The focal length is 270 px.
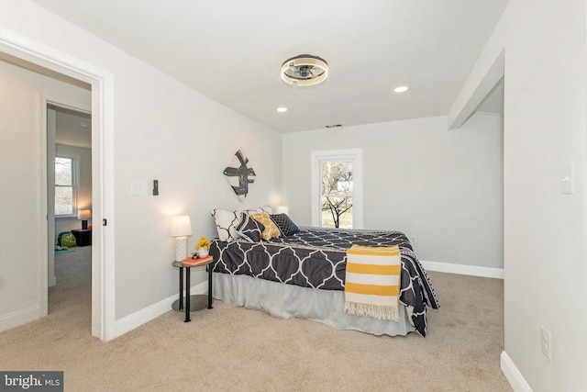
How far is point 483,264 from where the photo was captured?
4020mm

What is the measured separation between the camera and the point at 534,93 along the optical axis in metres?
1.43

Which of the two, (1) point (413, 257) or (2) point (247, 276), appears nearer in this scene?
(1) point (413, 257)

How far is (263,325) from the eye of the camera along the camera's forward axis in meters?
2.51

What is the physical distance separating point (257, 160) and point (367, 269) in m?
2.77

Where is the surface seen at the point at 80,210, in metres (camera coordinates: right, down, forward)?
(-5.41, 0.37, 6.89)

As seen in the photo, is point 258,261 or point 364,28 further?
point 258,261

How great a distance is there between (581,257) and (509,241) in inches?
28.3

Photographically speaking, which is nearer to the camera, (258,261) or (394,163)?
(258,261)

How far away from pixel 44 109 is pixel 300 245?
291cm

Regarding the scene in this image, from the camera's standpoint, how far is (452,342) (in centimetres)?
221

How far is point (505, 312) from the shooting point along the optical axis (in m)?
1.83

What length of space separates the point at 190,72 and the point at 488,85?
2.82 meters

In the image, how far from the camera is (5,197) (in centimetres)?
249

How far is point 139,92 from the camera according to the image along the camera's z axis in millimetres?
2514

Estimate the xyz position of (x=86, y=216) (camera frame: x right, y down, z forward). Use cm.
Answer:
(-525, 51, 689)

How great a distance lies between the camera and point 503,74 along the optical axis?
2238 mm

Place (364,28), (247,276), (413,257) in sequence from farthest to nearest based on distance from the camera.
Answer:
(247,276) → (413,257) → (364,28)

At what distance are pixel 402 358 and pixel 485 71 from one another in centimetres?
235

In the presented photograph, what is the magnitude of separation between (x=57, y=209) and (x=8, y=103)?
5.31m

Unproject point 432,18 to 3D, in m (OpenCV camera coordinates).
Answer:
(0.96, -1.23, 1.89)

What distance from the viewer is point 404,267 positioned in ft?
7.42

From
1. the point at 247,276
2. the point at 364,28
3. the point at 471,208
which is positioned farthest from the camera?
the point at 471,208
